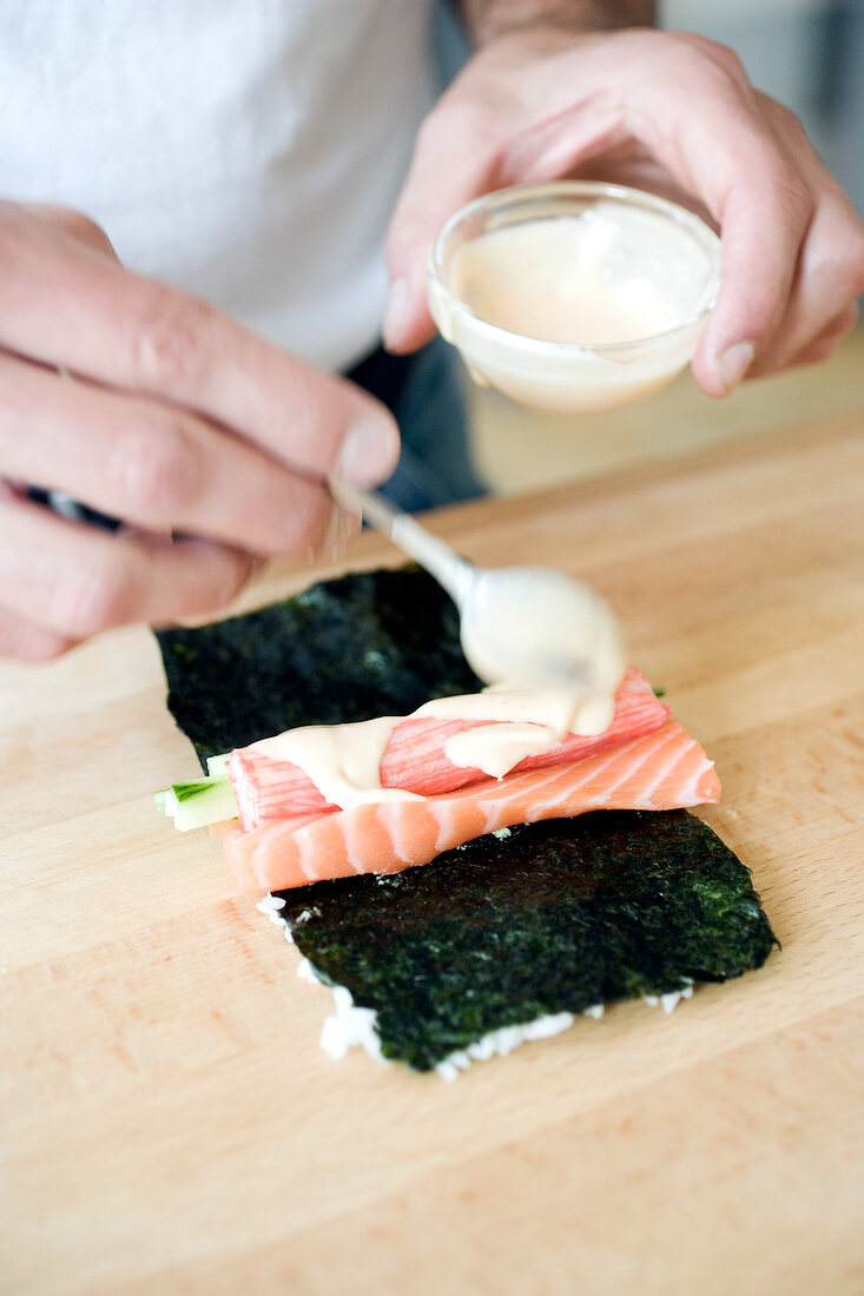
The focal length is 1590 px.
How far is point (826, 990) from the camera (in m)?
0.349
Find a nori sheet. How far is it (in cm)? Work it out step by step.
Pixel: (489, 884)
Endpoints: (167, 630), (660, 993)
Apparent span = sqrt((660 - 167)^2 + (993 - 630)^2) = 612 px
Real span: about 14.0 cm
Depth = focal length * real span / apparent span = 1590 * 14.0 / 612 = 36.4 cm
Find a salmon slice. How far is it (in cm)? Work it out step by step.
Pixel: (469, 813)
Endpoints: (229, 864), (711, 762)
Apparent span = sqrt((711 - 229)^2 + (864 - 762)^2) = 493 px
Real span: about 11.5 cm
Depth = focal length * real span / apparent span = 1590 * 11.5 / 493 = 37.1 cm
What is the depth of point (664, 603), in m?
0.457
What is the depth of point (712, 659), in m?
0.437
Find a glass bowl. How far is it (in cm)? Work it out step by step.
Pixel: (572, 292)
Endpoints: (429, 292), (718, 289)
Apparent span = sqrt((718 - 429)^2 + (292 - 289)^2) = 289 px
Real span: about 7.2 cm
Depth = focal length * real span / apparent span = 1590 * 7.2 / 289 = 39.6 cm
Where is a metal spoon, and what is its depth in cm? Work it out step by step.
Pixel: (512, 610)
Endpoints: (330, 483), (618, 681)
Apparent span = sqrt((618 - 330)^2 + (681 - 483)^2) = 349 px
Real span: about 7.7 cm
Depth = focal length * real span / apparent span = 1590 * 7.7 / 349 = 35.1 cm
